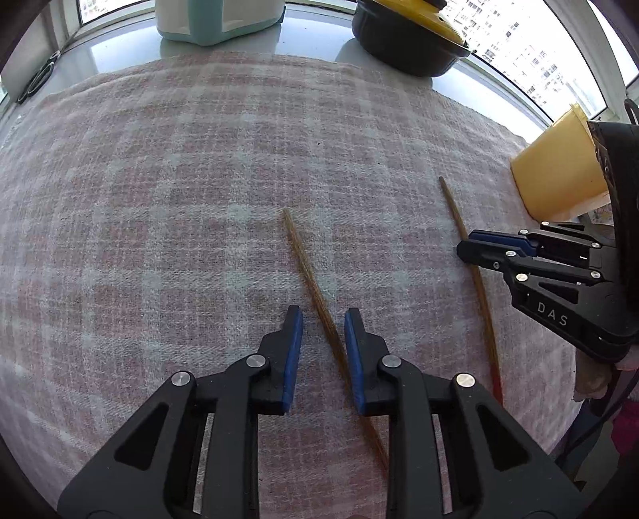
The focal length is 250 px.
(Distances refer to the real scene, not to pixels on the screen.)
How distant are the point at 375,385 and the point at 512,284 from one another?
0.10m

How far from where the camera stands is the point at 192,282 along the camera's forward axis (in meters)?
0.12

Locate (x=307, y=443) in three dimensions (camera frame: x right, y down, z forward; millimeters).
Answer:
(-7, 106, 106)

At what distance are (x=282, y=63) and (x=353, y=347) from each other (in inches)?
9.44

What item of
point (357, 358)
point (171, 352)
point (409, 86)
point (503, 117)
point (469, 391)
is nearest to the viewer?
point (469, 391)

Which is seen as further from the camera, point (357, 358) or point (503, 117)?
point (503, 117)

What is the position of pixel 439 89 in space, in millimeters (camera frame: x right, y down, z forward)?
(159, -218, 249)

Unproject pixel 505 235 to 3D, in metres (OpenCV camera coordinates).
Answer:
(0.135, -0.012, 0.142)

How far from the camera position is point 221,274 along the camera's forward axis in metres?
0.12

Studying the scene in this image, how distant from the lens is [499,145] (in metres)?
0.25

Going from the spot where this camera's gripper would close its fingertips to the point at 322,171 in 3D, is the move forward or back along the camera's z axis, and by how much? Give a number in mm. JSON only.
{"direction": "forward", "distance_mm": 24}

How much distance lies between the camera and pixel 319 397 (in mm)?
115

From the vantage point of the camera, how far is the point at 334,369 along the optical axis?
0.400ft

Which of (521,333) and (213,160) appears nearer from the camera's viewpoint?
(213,160)

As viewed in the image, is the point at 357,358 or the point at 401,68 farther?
the point at 401,68

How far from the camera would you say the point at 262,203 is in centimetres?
13.9

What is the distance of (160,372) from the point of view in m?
0.10

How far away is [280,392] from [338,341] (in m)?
0.06

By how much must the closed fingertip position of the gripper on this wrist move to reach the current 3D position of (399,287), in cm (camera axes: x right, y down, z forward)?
(4.9, -1.3, 1.5)

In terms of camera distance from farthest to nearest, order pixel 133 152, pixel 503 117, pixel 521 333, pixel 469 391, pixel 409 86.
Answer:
1. pixel 503 117
2. pixel 409 86
3. pixel 521 333
4. pixel 133 152
5. pixel 469 391

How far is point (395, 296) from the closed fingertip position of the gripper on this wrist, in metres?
0.05

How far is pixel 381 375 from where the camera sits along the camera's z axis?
72 millimetres

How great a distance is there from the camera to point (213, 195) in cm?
13.2

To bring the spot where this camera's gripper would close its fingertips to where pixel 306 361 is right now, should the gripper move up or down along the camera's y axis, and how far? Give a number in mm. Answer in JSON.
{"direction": "down", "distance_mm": 23}

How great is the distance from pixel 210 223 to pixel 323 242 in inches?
2.58

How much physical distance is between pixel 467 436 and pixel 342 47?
1.143 feet

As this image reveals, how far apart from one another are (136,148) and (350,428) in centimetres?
22.7
